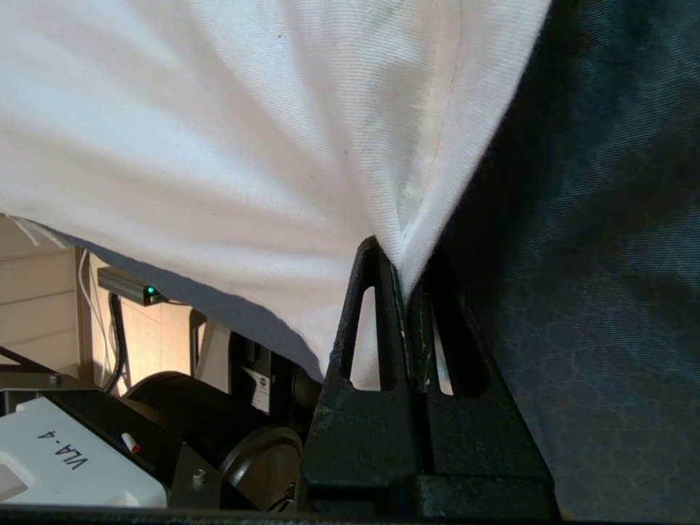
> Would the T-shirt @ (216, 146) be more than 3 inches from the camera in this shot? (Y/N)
Y
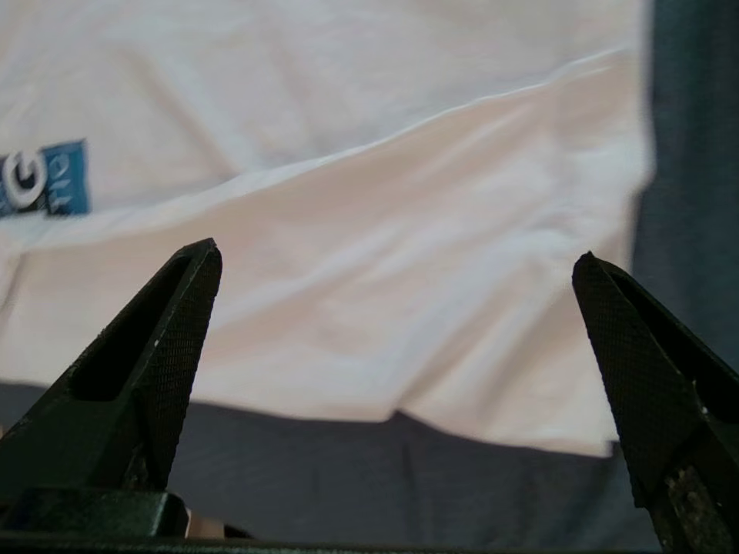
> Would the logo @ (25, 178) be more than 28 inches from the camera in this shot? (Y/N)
N
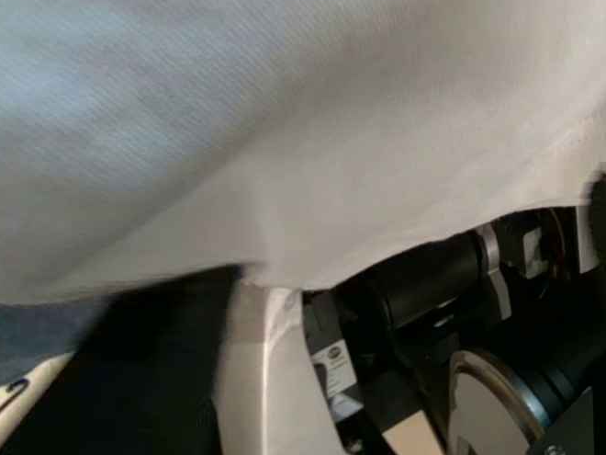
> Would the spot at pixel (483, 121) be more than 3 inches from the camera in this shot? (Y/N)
Y
